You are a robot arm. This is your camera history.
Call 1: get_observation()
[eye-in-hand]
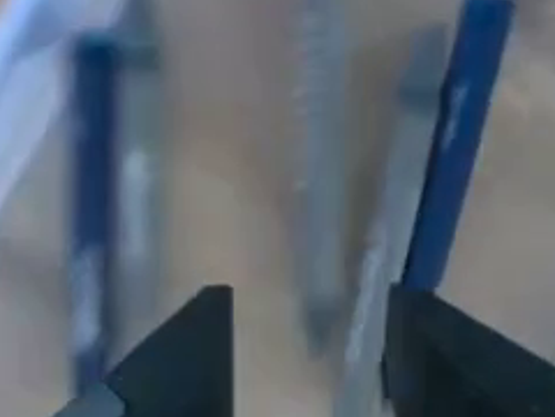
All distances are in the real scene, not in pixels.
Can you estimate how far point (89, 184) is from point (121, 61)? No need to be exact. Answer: 24 millimetres
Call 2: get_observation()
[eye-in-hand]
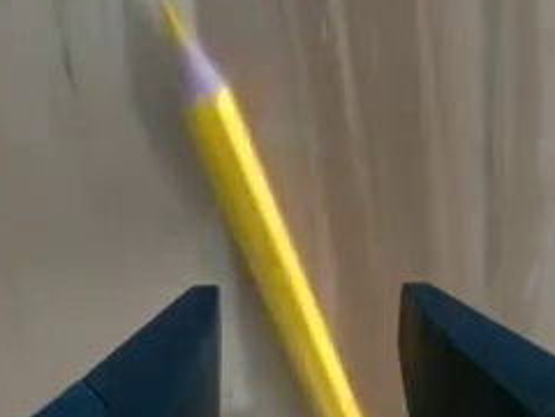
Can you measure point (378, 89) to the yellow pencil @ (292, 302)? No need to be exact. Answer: 39 millimetres
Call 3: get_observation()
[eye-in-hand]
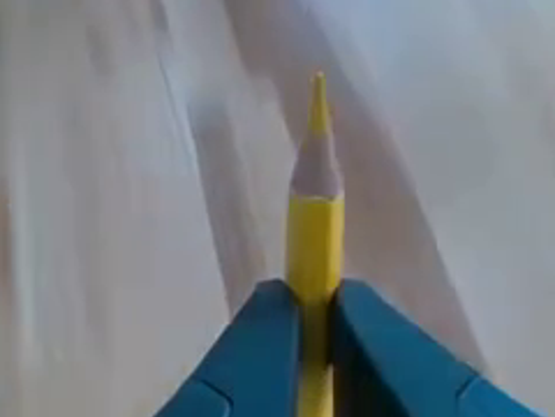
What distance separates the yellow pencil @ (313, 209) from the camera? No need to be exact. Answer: 98 millimetres
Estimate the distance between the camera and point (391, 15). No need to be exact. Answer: 375 millimetres
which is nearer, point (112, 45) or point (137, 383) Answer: Point (137, 383)
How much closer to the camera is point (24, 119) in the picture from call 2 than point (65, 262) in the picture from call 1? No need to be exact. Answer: 37 millimetres
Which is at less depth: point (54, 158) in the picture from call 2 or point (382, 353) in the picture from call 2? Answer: Point (54, 158) in the picture from call 2
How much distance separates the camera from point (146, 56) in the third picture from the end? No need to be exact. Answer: 128 millimetres
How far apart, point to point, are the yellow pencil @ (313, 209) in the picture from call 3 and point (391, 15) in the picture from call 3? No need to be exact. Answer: 299 millimetres
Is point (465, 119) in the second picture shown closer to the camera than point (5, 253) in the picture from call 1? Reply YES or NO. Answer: YES
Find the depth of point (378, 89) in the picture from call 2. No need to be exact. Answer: 119 millimetres
